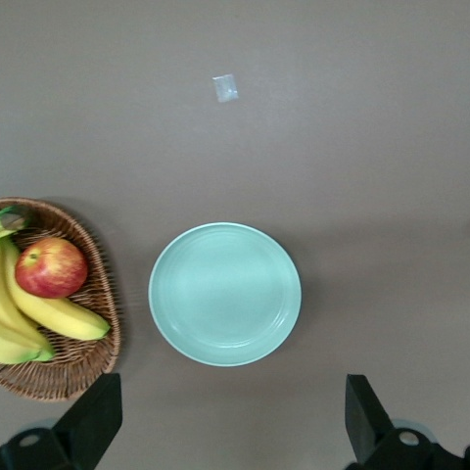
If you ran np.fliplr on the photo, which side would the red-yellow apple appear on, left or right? Right.
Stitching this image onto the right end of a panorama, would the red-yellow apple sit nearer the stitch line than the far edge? Yes.
